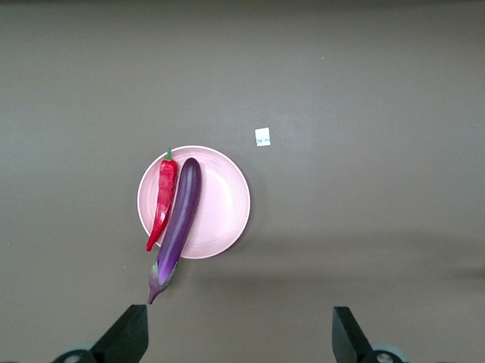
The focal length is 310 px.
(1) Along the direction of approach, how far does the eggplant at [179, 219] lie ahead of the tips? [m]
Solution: 0.346 m more.
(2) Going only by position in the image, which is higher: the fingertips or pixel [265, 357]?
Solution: In the image, the fingertips appear higher than pixel [265, 357].
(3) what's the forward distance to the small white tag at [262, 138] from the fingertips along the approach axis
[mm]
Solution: About 406 mm along the axis.
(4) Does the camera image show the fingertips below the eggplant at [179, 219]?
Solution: Yes.
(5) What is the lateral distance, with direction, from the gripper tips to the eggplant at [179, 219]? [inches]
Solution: From here, 4.9 in left.
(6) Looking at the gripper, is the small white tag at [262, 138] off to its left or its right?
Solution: Going by the photo, right.
